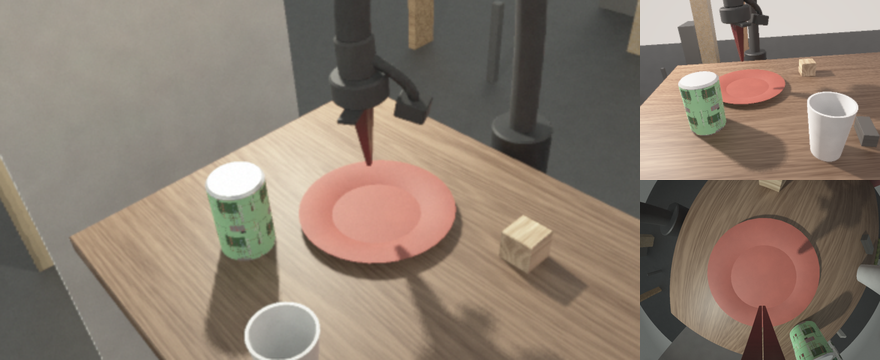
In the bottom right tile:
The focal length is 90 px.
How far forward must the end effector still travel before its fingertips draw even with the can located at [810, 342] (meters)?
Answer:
I'd say 0.007 m.
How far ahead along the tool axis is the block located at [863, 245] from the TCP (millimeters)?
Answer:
77 mm forward.
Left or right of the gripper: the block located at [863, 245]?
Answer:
From what I can see, right.
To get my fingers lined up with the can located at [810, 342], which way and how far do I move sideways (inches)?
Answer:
Close to 3.6 in right.
